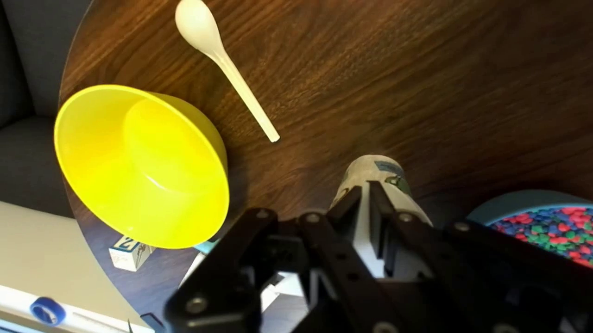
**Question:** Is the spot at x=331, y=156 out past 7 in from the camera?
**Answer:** Yes

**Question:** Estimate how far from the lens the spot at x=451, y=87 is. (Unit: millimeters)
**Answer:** About 282 mm

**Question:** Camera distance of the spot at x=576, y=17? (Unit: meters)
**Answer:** About 0.240 m

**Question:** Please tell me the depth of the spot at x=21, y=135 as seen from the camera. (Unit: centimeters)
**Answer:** About 116.8 cm

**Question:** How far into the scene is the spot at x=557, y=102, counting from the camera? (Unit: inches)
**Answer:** About 10.6 in

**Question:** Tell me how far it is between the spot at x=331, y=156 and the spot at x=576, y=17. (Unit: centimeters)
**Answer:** About 21.3 cm

